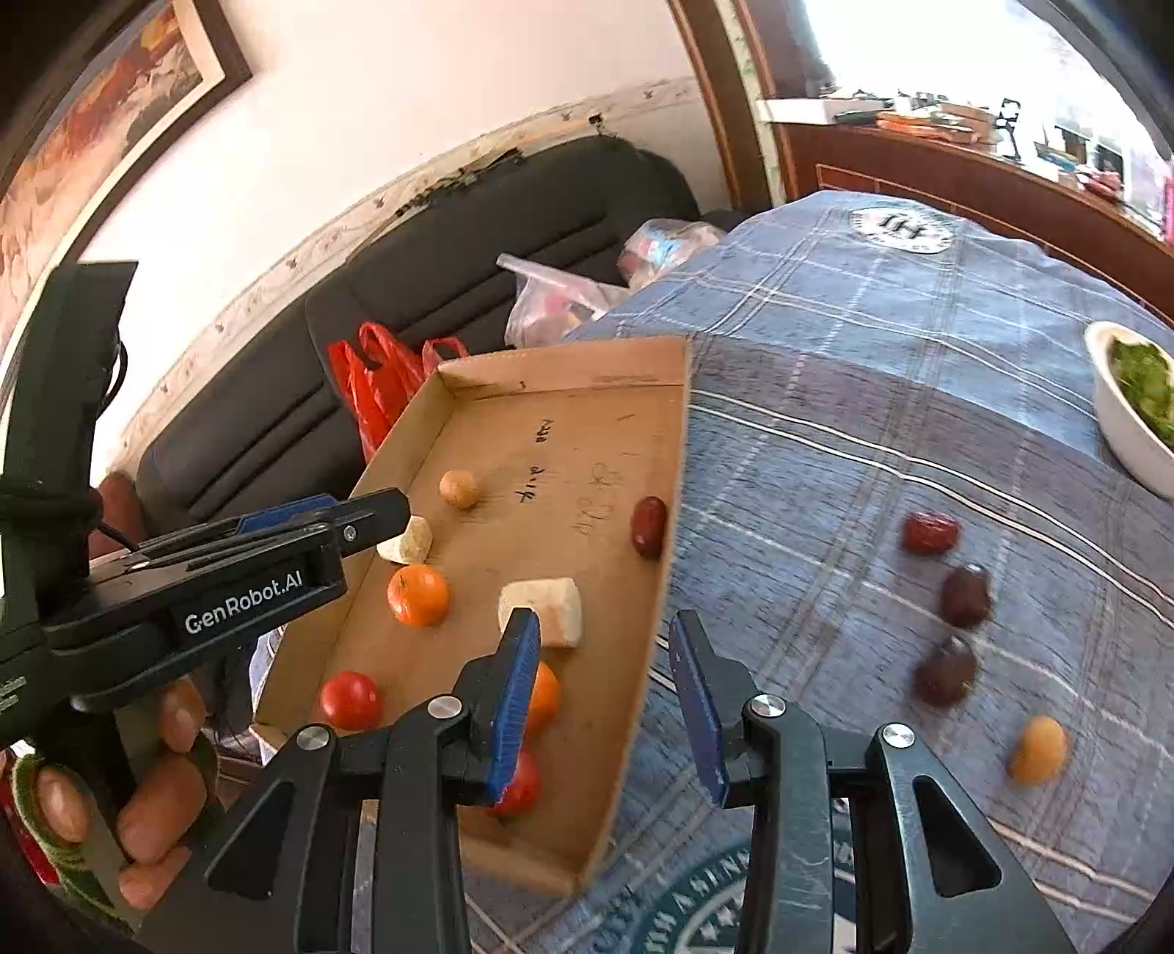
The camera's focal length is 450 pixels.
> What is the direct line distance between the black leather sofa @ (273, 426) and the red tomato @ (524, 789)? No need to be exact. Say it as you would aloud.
One thousand one hundred fifty-eight millimetres
